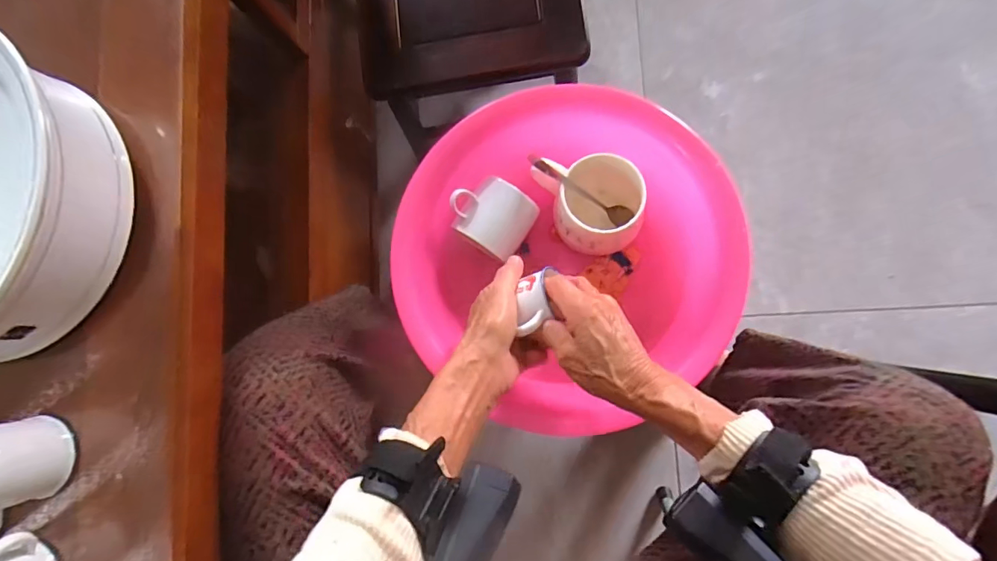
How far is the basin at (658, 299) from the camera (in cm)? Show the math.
Edge pixels: (388, 260), (752, 260)
Actual span: about 35.8 cm
Apparent span = 752 - 388 = 364 px
Focal length: about 480 px
Distance = focal length * actual span / apparent span = 480 * 35.8 / 364 = 47.2 cm
